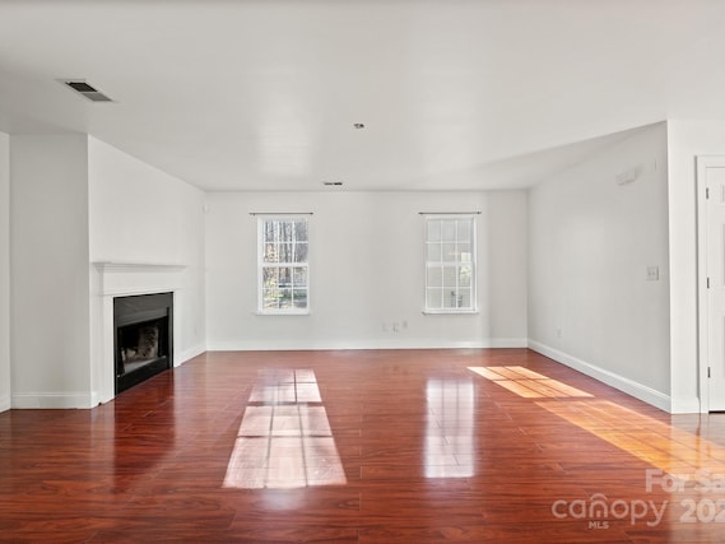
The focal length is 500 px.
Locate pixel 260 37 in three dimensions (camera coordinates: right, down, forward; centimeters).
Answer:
(-54, -124, 264)

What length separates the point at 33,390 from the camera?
4.51 meters

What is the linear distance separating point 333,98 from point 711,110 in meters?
2.94

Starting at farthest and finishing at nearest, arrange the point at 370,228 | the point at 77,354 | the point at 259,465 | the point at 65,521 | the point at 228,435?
the point at 370,228 → the point at 77,354 → the point at 228,435 → the point at 259,465 → the point at 65,521

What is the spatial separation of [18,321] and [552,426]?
183 inches

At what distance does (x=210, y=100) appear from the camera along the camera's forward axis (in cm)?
361

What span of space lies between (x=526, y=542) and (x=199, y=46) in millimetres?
2949

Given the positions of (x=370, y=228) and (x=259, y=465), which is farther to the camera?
(x=370, y=228)

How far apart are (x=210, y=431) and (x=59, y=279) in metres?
2.08

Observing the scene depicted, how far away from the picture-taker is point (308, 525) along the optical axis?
2.33 meters

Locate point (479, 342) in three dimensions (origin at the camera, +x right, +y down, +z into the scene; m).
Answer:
(1.84, 1.10, 7.82)

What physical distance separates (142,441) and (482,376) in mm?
3603

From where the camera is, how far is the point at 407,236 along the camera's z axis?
308 inches

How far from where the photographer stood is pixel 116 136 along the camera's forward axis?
4587 millimetres

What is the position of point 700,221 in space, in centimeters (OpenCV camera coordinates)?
(281, -42, 411)

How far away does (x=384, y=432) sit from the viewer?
3664 mm

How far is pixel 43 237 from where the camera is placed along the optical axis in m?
4.51

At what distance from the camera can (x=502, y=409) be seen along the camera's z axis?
4.25 meters

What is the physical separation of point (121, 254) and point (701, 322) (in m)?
5.39

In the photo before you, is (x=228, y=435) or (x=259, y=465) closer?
(x=259, y=465)

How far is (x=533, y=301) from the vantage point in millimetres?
7546

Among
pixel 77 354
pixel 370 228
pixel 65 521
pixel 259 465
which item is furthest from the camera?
pixel 370 228
